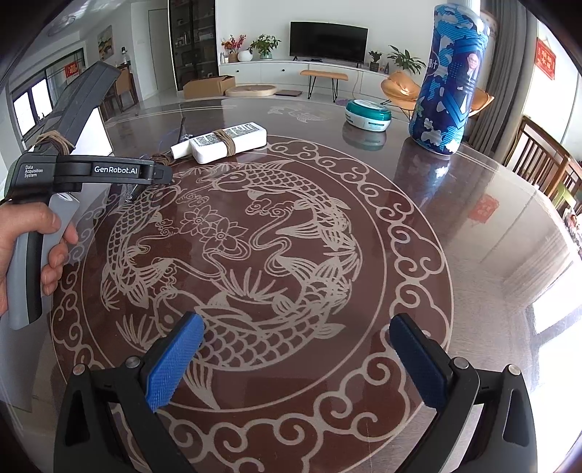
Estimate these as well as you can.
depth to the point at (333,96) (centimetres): 202.0
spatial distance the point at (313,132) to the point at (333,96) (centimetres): 235.6
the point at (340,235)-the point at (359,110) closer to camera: point at (340,235)
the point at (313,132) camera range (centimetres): 27.0
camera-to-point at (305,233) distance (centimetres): 16.0
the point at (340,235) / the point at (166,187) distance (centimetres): 17.5
